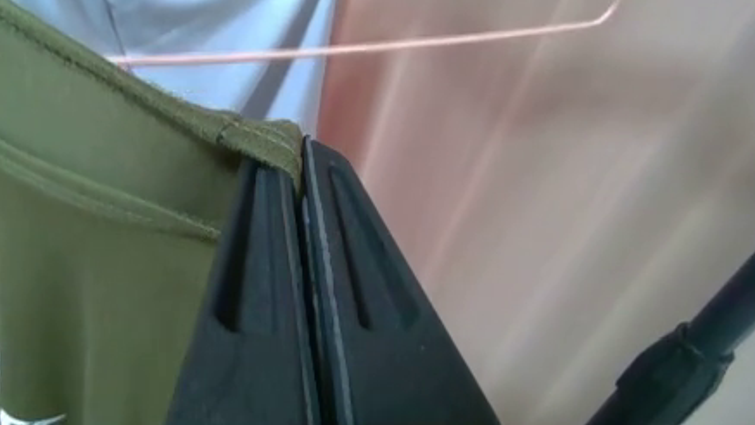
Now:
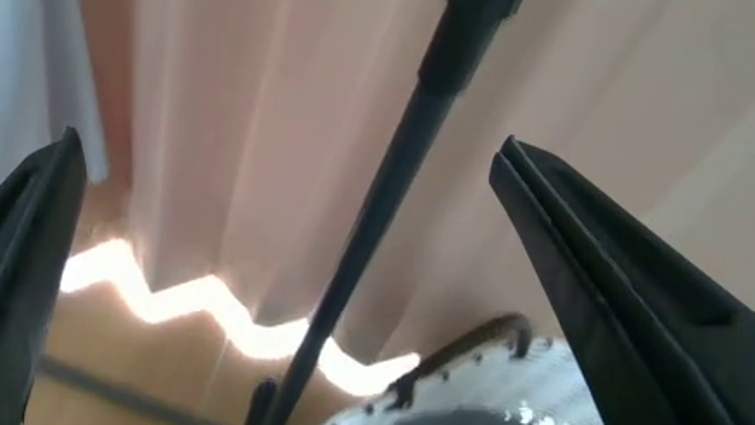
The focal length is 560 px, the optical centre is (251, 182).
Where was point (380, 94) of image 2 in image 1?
[523, 354]
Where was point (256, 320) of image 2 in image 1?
out of view
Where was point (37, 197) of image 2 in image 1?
on the gripper
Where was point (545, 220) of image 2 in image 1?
on the gripper
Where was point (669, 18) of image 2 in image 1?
out of view
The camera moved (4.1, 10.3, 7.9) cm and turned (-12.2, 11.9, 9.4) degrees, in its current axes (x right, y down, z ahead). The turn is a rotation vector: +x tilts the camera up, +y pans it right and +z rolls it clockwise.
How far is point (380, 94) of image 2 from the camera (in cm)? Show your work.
Match in image 1: (523, 354)
Lens distortion: small
With the camera's turn undone = (523, 354) rotated by (12.2, -11.9, -9.4) degrees = (397, 190)
Disparity in y = 190 - 94 = 96 px
Pixels from centre = 190 - 182 = 8 px
Depth = (focal length * move down - pixels from centre * move ahead) / disparity = (560 * 10.3 - 8 * 7.9) / 96 = (5768 - 63.2) / 96 = 5704.8 / 96 = 59.4 cm
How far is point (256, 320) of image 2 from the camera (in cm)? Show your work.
Match in image 1: out of view, so can't triangulate
Estimated depth: about 91.3 cm
